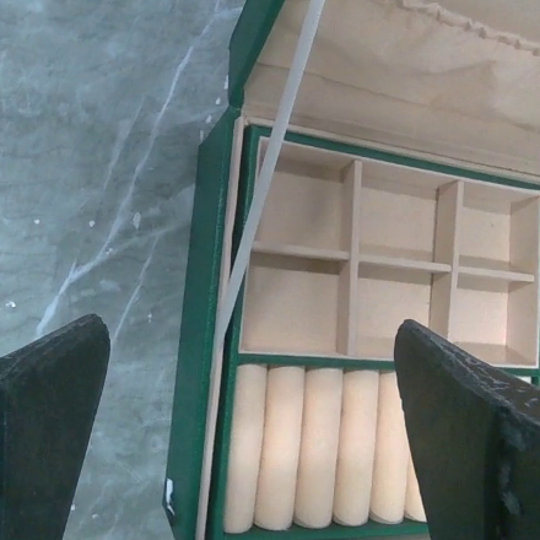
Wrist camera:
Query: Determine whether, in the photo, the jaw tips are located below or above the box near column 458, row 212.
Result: In the photo, the jaw tips are below the box near column 458, row 212.
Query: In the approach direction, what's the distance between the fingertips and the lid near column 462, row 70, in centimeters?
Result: 11.3 centimeters forward.
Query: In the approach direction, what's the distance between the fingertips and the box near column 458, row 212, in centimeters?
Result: 8.7 centimeters forward.
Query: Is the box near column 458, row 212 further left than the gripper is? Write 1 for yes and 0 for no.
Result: 0
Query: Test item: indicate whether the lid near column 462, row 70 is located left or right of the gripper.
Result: The answer is right.
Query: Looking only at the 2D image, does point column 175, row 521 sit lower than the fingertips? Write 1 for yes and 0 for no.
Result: 1.
